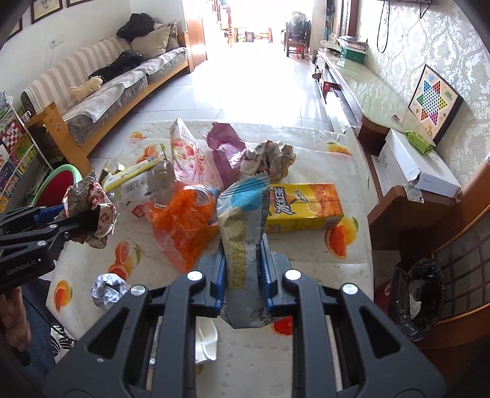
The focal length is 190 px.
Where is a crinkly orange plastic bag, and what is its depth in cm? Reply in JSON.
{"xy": [181, 227], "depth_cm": 21.5}
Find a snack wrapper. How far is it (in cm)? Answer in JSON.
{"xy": [242, 227], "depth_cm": 10.2}
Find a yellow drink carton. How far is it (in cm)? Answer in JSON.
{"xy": [303, 207], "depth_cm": 23.1}
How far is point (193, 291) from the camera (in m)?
0.069
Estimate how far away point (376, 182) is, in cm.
52.2
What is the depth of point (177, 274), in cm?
21.7
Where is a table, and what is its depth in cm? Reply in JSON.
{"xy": [306, 263], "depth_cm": 22.0}
